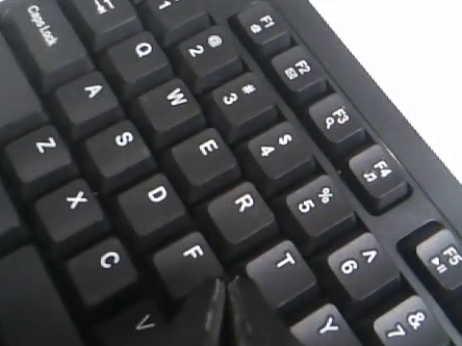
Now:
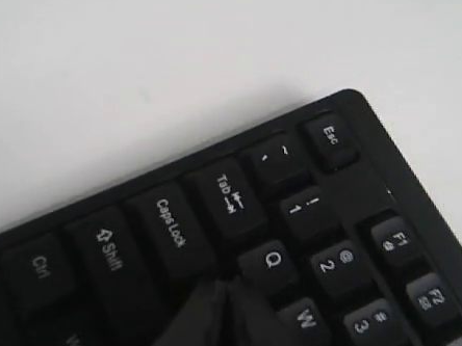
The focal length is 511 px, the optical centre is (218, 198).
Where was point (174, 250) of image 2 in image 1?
[45, 50]
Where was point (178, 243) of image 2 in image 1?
[49, 42]
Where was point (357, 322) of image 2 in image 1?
[225, 95]
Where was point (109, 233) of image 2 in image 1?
out of view
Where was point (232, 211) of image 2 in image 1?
[102, 11]
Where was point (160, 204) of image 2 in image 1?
[31, 10]
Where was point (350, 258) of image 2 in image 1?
[218, 41]
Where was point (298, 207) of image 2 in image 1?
[167, 2]
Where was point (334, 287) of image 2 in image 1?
[203, 67]
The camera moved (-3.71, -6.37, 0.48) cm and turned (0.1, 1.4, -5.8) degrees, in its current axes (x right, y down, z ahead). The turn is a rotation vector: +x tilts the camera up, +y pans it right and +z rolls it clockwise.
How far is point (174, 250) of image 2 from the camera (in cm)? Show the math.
In image 1: (45, 50)
Lens distortion: small
With the camera's turn undone = (45, 50) rotated by (-0.1, -1.4, 5.8) degrees = (47, 32)
Disparity in y = 32 − 250 = -218 px
Pixels from centre = 32 − 198 = -166 px
Depth = (focal length × move down − pixels from centre × move ahead) / disparity = (511 × (-6.37) − (-166) × 0.48) / (-218) = (-3255.07 − (-79.68)) / (-218) = -3175.39 / (-218) = 14.6 cm
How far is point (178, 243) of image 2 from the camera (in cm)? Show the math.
In image 1: (49, 42)
Lens distortion: small
With the camera's turn undone = (49, 42) rotated by (-0.1, -1.4, 5.8) degrees = (52, 25)
Disparity in y = 25 − 243 = -218 px
Pixels from centre = 25 − 198 = -173 px
Depth = (focal length × move down − pixels from centre × move ahead) / disparity = (511 × (-6.37) − (-173) × 0.48) / (-218) = (-3255.07 − (-83.04)) / (-218) = -3172.03 / (-218) = 14.6 cm
